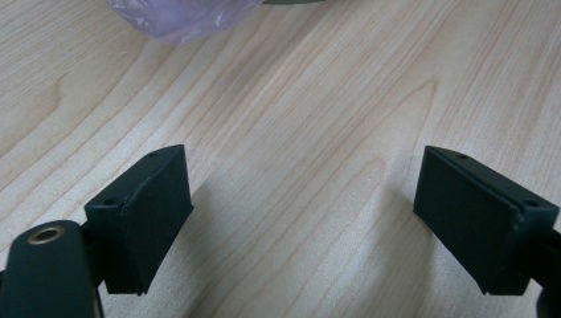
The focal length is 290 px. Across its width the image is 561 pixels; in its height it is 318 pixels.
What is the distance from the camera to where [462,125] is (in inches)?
4.62

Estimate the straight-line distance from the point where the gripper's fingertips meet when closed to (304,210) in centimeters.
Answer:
1.6

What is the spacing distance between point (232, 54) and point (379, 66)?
0.068 metres

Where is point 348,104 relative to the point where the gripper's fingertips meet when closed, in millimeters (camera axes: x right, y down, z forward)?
(19, -31, 8)

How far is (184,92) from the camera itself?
12.3cm

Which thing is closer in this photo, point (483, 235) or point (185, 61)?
point (483, 235)

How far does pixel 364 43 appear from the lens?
13.7 centimetres

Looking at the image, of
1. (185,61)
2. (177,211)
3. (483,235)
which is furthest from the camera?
(185,61)

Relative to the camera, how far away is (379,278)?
9.2 cm

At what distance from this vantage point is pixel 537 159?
0.111m

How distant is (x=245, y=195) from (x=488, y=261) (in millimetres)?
72

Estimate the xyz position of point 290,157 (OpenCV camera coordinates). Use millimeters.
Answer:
(4, -1, 111)

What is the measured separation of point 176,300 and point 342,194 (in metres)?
0.065

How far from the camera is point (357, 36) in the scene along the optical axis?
5.47 inches

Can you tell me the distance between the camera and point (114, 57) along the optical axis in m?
0.132

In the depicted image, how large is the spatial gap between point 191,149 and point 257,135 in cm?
2.6

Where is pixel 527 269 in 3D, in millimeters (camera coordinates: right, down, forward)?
(51, 23, 58)

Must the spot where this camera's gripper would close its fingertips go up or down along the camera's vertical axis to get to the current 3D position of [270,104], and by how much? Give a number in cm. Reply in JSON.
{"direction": "up", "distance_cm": 3.1}

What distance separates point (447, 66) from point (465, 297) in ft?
0.319

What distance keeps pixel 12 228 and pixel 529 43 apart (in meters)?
0.231

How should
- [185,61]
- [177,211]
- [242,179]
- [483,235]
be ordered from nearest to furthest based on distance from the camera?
[483,235] < [177,211] < [242,179] < [185,61]

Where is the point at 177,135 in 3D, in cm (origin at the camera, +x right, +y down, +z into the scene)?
(-4.1, -0.9, 11.4)

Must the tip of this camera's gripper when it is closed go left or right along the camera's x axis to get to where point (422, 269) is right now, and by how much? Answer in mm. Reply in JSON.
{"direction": "right", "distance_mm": 37}

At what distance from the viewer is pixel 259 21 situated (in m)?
0.142

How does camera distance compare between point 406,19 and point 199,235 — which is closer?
point 199,235

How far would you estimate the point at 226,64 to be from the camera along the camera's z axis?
5.13 inches
